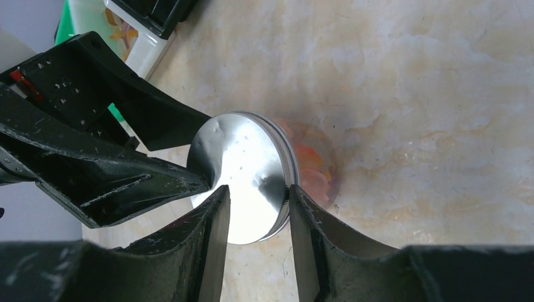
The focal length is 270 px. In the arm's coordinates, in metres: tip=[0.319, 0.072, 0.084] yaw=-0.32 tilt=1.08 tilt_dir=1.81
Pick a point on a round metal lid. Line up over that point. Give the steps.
Round metal lid: pixel (242, 155)
Where the gripper would land: (265, 189)
Error right in the picture ~ -0.017 m
Error up in the picture ~ 0.019 m
Picture right, in the arm's axes = (cos(yaw), sin(yaw)) = (cos(-0.32), sin(-0.32)) = (0.949, -0.315)
Picture up, in the arm's axes = (-sin(yaw), cos(yaw)) = (0.315, 0.949)
Move = error right * picture right + error up * picture up = -0.017 * (0.949, -0.315) + 0.019 * (0.315, 0.949) = (-0.010, 0.023) m
Target = tip + move = (0.319, 0.072) + (-0.010, 0.023) = (0.309, 0.095) m
Length of the move = sqrt((-0.010)**2 + 0.023**2) = 0.025 m
Lined up already (within 0.02 m)? 0.025 >= 0.02, so no
